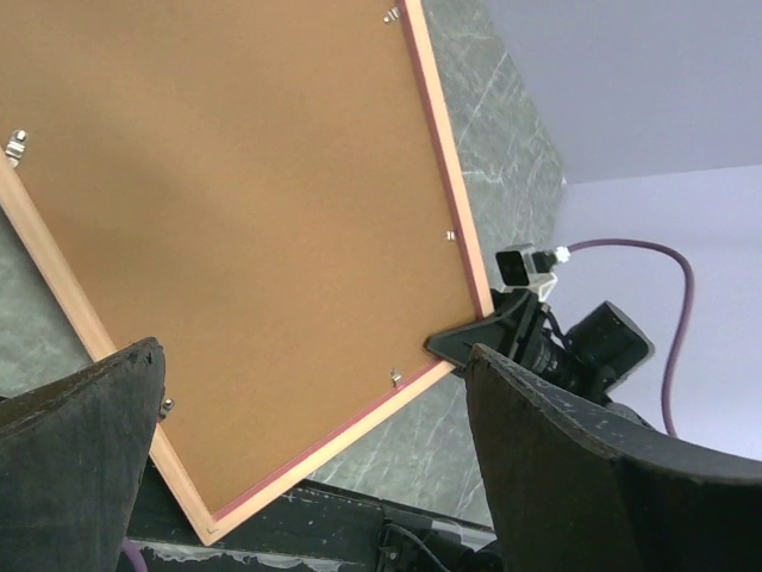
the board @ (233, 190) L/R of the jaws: Left.
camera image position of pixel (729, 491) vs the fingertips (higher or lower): Lower.
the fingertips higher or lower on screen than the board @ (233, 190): Lower.
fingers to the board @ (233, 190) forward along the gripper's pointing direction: 0.201 meters.
